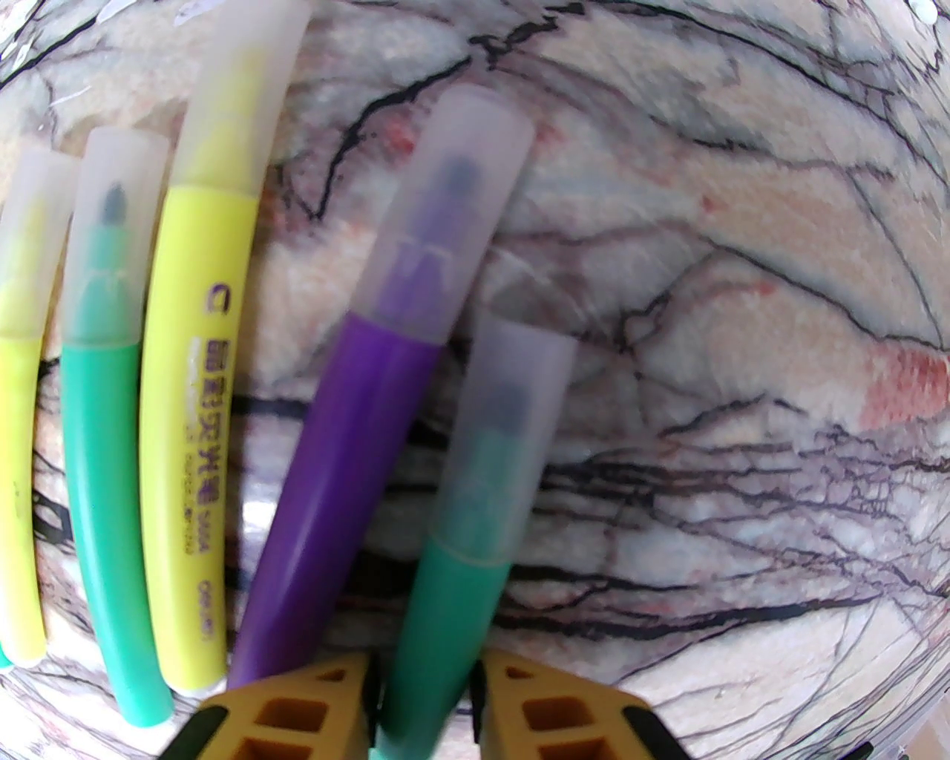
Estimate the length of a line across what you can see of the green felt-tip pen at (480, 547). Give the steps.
Real size ≈ 1.4 cm
Endpoints: (429, 535), (514, 556)
Size in pixels = √((514 − 429)² + (556 − 535)²) = 88 px
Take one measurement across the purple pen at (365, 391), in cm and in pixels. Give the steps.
Real size ≈ 1.5 cm
Endpoints: (323, 373), (415, 412)
Size in pixels = √((415 − 323)² + (412 − 373)²) = 100 px
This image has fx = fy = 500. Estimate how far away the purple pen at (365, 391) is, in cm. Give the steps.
Distance = focal length × real size ÷ size in pixels = 500 × 1.5 ÷ 100 = 7.5 cm
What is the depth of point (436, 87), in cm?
7.0
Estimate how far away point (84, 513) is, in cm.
7.1
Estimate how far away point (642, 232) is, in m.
0.075
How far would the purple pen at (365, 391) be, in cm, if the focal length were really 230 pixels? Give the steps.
Distance = focal length × real size ÷ size in pixels = 230 × 1.5 ÷ 100 = 3.5 cm
